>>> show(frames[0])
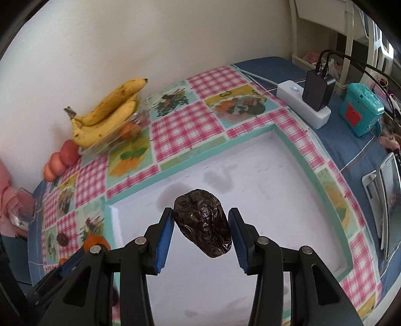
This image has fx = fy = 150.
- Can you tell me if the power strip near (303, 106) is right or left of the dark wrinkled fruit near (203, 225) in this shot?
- Right
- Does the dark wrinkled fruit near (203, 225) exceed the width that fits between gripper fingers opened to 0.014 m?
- Yes
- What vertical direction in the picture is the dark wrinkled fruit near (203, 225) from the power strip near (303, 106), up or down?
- Down
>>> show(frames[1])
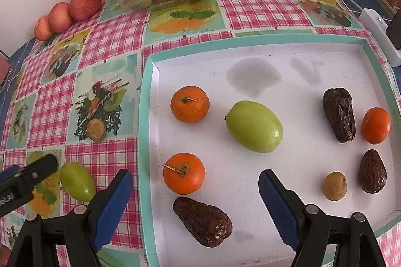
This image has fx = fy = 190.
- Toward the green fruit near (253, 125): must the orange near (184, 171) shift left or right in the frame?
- Right
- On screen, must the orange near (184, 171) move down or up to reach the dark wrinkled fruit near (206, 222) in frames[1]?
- Down
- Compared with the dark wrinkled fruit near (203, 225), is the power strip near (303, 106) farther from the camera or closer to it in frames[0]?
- Farther
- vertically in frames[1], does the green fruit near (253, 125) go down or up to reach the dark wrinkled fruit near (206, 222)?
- Down
